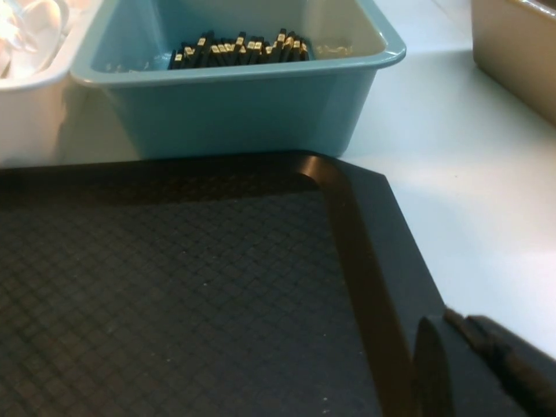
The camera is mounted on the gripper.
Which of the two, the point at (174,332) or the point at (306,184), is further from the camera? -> the point at (306,184)
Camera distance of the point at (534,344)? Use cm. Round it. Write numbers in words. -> twenty-eight centimetres
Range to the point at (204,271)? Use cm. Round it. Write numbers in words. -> thirty-one centimetres
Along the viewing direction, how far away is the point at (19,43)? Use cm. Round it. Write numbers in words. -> forty centimetres
